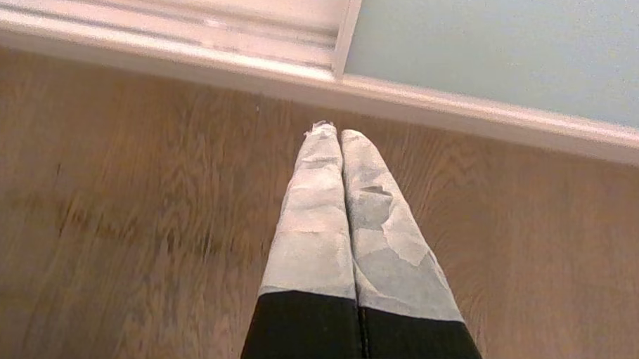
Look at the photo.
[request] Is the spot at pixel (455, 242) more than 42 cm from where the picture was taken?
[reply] yes
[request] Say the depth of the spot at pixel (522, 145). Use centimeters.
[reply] 81 cm.
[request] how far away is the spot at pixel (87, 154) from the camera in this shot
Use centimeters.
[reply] Roughly 71 cm from the viewpoint.
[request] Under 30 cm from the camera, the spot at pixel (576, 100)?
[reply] no
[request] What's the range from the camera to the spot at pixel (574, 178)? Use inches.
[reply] Approximately 32 in.
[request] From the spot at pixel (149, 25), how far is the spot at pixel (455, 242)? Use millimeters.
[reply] Around 608 mm.
